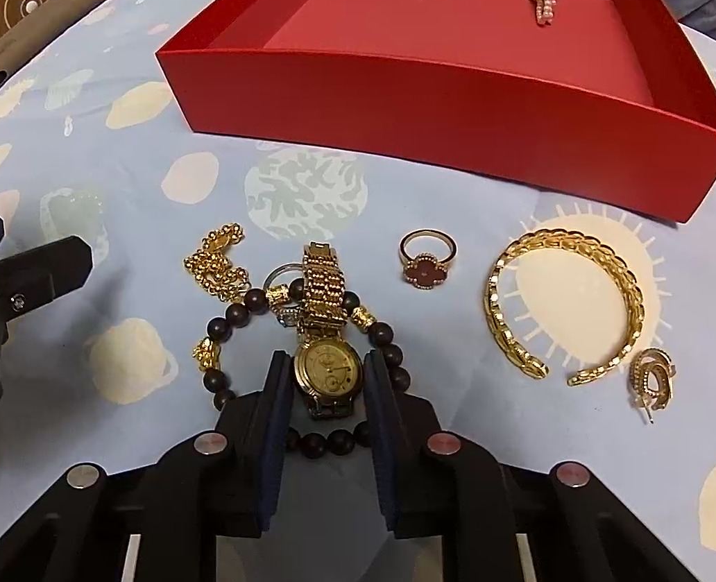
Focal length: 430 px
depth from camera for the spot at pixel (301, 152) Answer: 17.6 cm
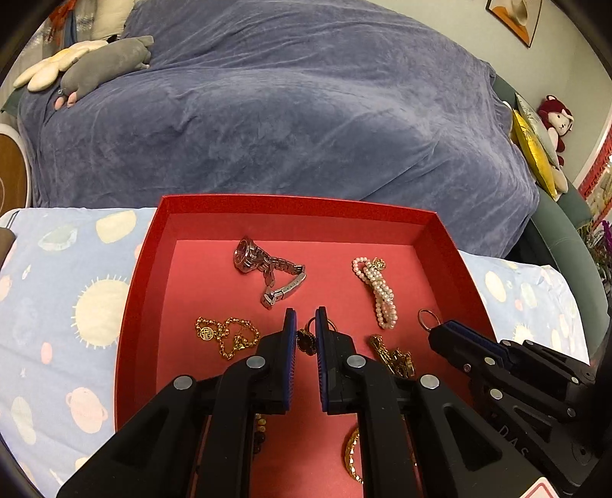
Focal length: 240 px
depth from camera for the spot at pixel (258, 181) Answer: 59.3 cm
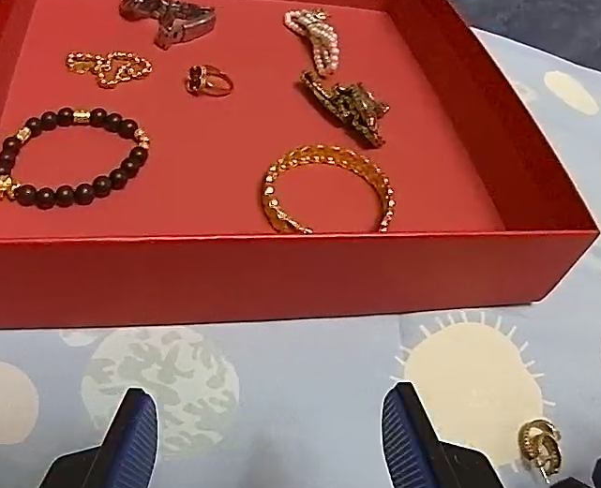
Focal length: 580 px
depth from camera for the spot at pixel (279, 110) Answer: 28.6 cm
